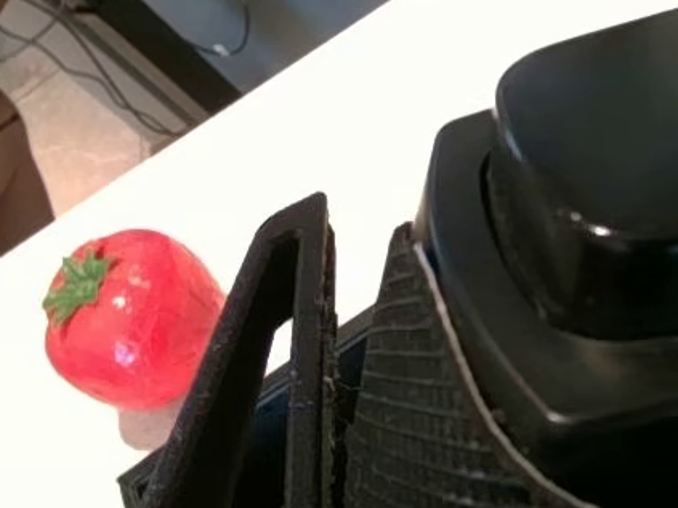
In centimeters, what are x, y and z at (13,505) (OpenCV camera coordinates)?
(-15.8, 12.2, 49.9)

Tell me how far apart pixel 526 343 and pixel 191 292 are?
388 millimetres

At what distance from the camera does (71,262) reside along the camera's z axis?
1.501ft

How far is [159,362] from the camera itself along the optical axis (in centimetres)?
43.4

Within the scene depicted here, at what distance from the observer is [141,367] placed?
433 millimetres

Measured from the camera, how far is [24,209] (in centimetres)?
125.7

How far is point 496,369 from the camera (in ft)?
0.202

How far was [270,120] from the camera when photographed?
52.1 centimetres

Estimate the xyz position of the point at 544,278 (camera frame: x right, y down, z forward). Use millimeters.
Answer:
(12, 1, 63)

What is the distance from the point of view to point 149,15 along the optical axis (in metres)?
1.479

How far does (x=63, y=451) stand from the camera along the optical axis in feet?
1.622

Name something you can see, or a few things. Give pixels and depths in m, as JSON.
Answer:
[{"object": "red strawberry", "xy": [133, 314], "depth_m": 0.432}]
